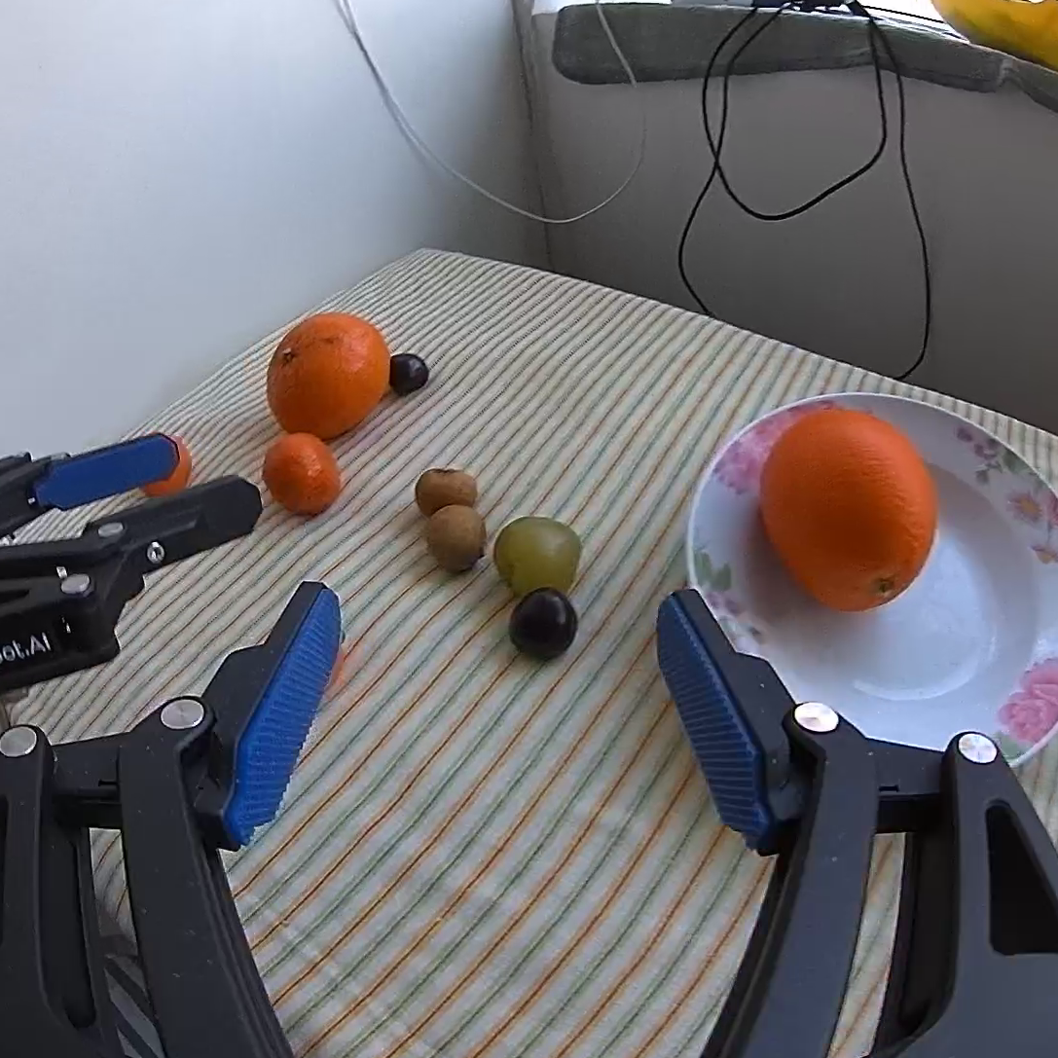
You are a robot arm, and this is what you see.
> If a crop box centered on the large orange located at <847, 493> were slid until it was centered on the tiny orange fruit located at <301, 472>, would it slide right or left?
Left.
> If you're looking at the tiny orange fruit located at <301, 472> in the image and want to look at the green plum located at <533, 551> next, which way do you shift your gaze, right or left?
Right.
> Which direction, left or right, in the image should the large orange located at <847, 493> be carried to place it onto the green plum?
Left.
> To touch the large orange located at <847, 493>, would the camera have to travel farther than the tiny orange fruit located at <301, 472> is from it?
No.
